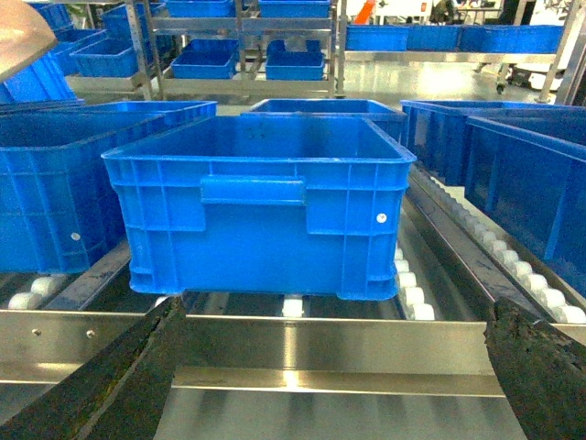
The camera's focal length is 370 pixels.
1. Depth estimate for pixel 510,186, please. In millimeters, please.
about 627 millimeters
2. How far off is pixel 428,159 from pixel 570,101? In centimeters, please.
about 43.1 centimeters
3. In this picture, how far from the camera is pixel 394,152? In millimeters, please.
about 418 millimeters
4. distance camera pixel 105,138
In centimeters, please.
about 49.6 centimeters
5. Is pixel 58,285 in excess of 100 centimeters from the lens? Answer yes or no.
no
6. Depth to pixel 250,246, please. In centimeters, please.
about 39.8 centimeters
